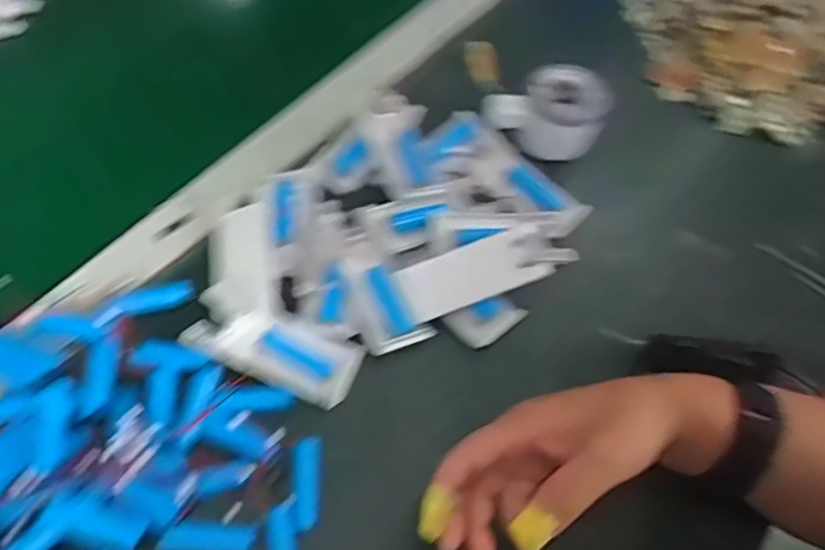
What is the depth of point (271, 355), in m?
0.385
